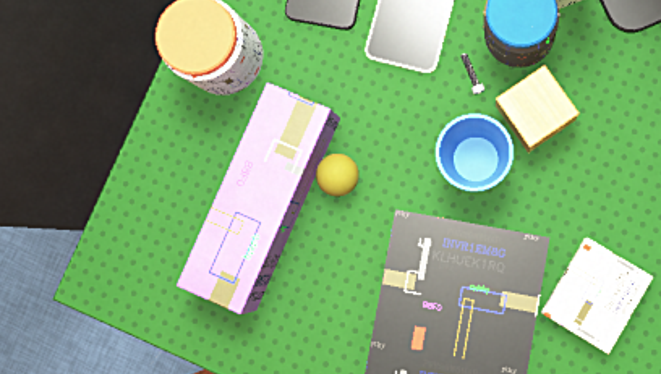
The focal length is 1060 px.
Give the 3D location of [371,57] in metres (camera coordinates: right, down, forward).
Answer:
(0.042, -0.132, 1.074)

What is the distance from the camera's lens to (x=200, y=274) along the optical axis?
1.02 meters

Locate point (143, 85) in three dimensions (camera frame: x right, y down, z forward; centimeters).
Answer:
(-30.6, -16.8, 175.8)

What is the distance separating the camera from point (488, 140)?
105.0 centimetres

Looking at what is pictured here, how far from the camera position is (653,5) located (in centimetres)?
103.1

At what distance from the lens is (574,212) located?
1041 mm

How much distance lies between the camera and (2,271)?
6.959ft

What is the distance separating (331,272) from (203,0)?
298 mm

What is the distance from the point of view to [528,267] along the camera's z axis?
1026mm

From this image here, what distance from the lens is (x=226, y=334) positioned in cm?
108.7

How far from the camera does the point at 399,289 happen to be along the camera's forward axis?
1.04 meters

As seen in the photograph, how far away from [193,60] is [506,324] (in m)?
0.39

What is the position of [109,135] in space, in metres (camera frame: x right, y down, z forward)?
(-0.350, -0.084, 1.715)

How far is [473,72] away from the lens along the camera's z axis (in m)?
1.06
